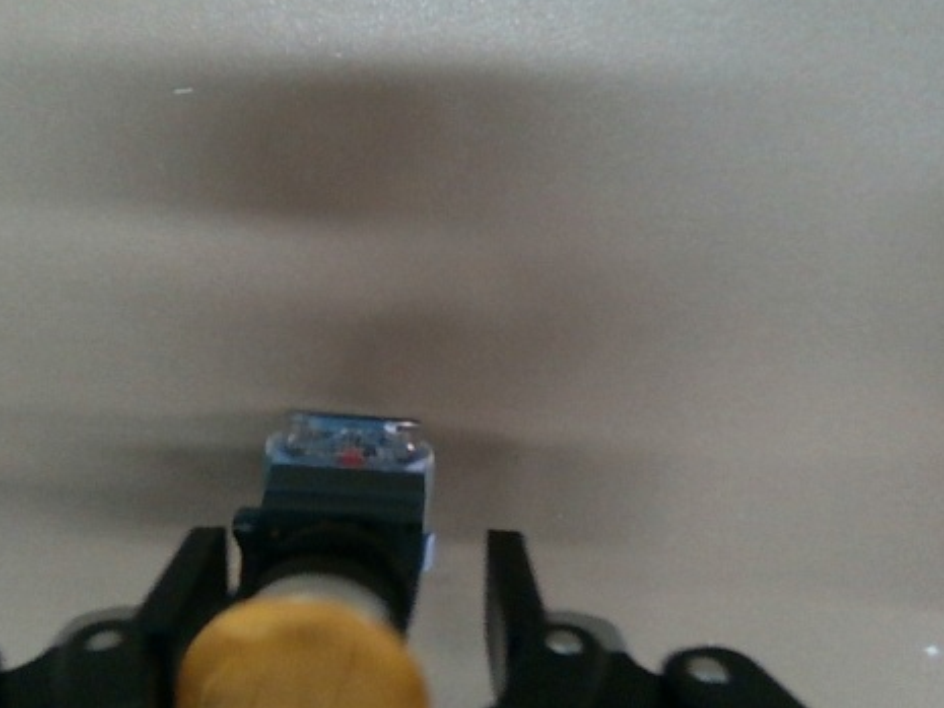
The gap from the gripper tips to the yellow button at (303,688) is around 0.056m.
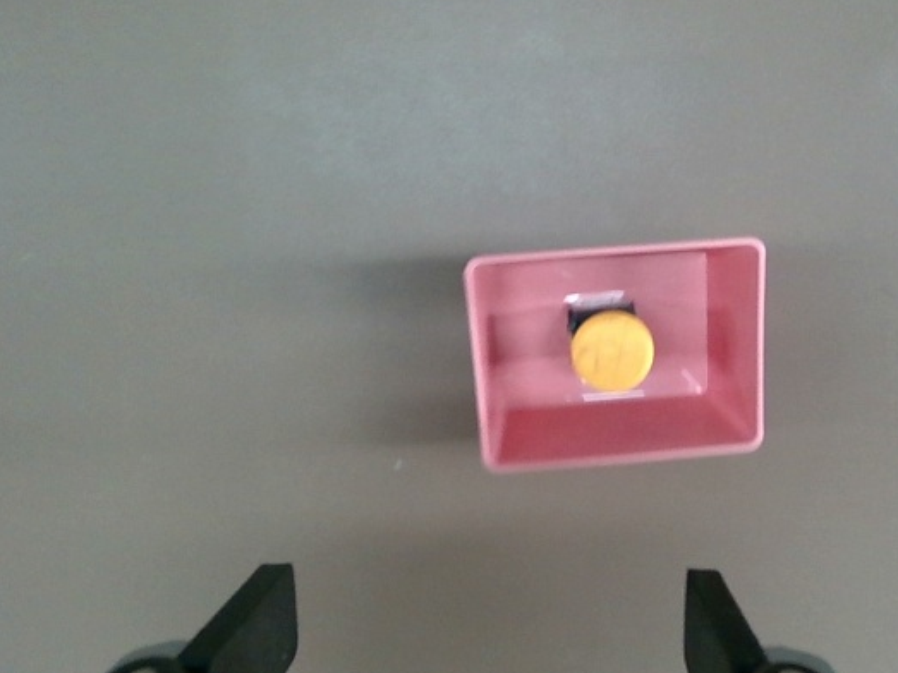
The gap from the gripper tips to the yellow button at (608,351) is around 0.166m.
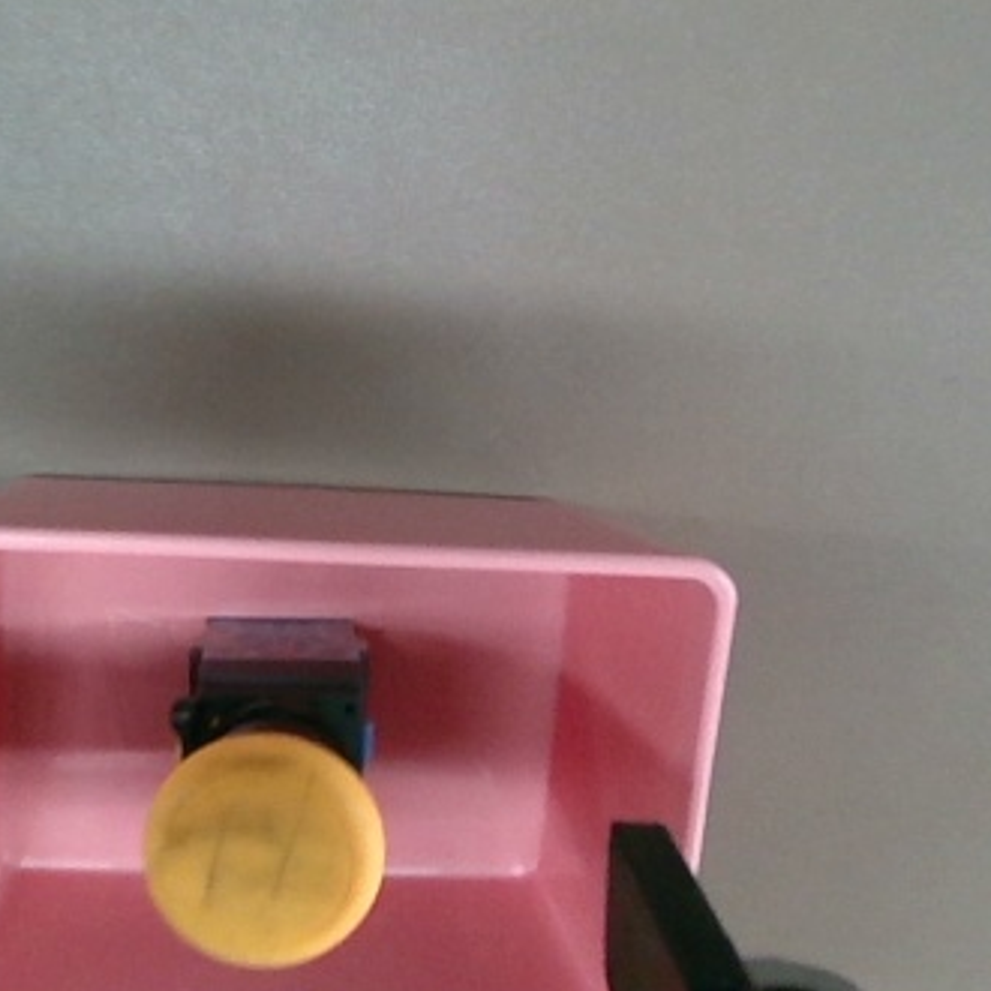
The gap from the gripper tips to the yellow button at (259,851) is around 0.022m.
